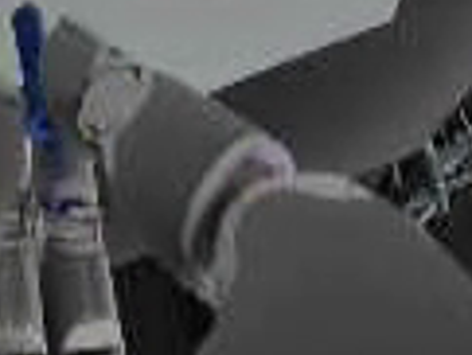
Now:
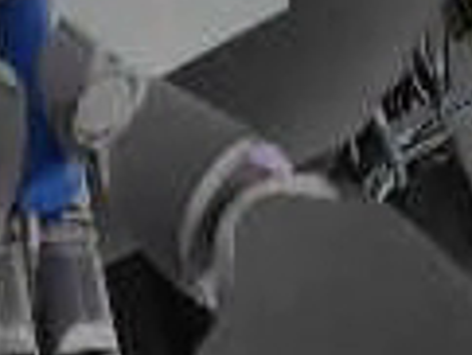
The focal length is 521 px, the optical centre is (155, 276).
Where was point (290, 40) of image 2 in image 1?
[375, 57]
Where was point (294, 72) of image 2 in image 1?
[377, 83]
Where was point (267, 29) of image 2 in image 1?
[367, 39]
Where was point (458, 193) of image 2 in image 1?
out of view
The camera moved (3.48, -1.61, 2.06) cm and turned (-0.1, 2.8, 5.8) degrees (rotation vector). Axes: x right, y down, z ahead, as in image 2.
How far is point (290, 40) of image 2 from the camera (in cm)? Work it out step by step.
Same point in image 1: (375, 57)
Lens distortion: too large to triangulate
Depth by eye ≈ 25.4 cm
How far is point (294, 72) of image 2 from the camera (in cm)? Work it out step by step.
Same point in image 1: (377, 83)
Lens distortion: too large to triangulate
Depth by eye ≈ 30.1 cm
